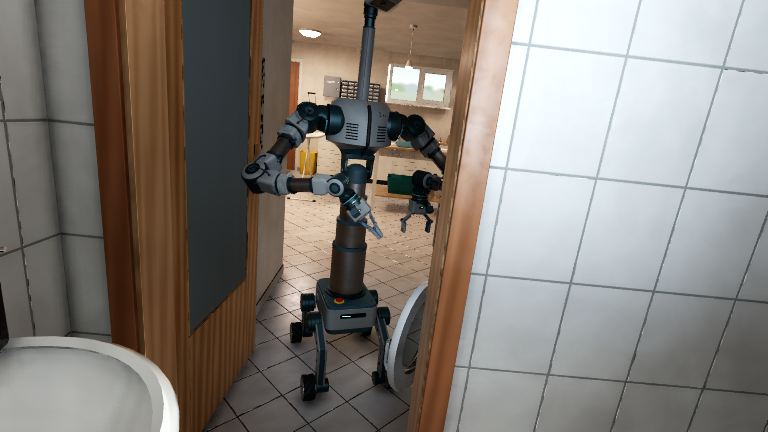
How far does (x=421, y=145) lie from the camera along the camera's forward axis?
5.567 ft

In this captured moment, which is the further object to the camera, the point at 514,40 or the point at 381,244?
the point at 381,244

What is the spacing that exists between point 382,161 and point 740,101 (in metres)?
6.175

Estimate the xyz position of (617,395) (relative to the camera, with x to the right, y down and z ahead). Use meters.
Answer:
(0.604, 0.464, 1.001)

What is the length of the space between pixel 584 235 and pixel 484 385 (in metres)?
0.451

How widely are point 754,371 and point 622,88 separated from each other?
0.816 metres

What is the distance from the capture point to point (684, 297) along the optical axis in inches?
36.65

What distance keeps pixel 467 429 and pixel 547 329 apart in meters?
0.347

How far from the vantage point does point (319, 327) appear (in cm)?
171.6

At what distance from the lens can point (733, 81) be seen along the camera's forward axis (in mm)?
805

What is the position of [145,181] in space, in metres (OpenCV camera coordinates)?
(-0.549, -0.079, 0.892)

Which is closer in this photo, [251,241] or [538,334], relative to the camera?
[538,334]

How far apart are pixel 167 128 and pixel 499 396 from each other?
1.081 m

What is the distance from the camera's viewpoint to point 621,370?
0.982m

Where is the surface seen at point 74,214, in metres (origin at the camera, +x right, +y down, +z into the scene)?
(-0.698, -0.003, 0.873)

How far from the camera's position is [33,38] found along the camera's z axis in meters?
0.769

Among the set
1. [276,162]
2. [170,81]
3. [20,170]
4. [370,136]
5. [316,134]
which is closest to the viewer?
[20,170]

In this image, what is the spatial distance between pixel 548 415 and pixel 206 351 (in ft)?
3.814

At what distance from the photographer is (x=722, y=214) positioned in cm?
87.8

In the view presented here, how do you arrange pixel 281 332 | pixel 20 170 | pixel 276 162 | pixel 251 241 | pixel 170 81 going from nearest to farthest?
1. pixel 20 170
2. pixel 170 81
3. pixel 276 162
4. pixel 251 241
5. pixel 281 332

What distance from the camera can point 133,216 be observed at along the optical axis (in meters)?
0.875

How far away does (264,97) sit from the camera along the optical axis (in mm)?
2068

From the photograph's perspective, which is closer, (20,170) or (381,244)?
(20,170)
